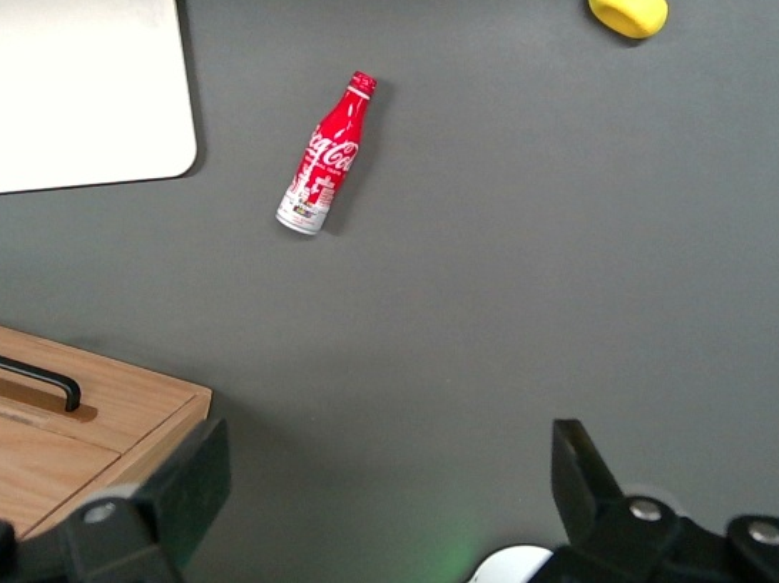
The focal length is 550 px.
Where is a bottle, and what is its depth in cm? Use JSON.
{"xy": [331, 151], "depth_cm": 59.2}
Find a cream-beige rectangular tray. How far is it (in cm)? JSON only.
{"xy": [74, 97], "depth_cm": 65.0}
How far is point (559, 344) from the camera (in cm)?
66.6
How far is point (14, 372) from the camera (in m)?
0.568
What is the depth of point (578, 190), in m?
0.642
